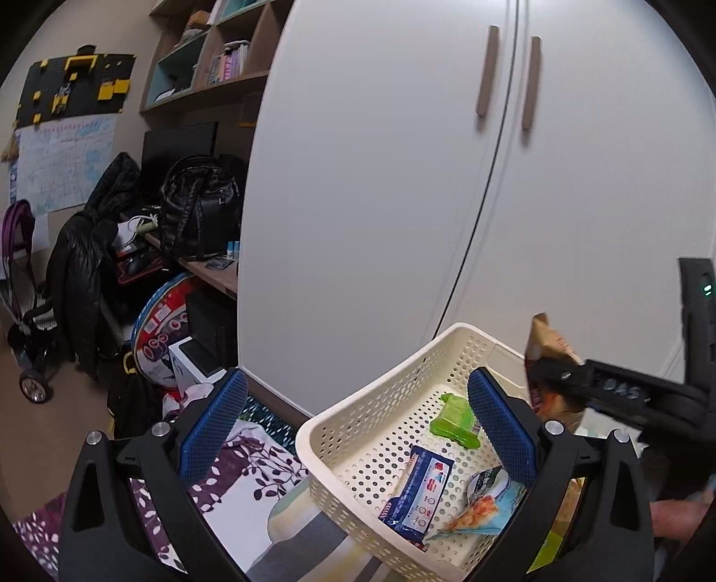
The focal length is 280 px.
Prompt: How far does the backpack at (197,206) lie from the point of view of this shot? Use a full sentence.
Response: The backpack at (197,206) sits 28.0 inches from the camera.

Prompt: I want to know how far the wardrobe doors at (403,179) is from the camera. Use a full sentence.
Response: Seen from the camera, the wardrobe doors at (403,179) lies at a depth of 14.8 inches.

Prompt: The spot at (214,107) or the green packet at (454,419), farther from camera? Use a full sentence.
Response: Given the spot at (214,107) and the green packet at (454,419), the farther one from the lens is the spot at (214,107).

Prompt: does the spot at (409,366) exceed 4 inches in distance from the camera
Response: Yes

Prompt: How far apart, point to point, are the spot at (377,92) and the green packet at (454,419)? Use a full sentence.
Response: A straight line from the spot at (377,92) to the green packet at (454,419) would be 18.7 inches long.

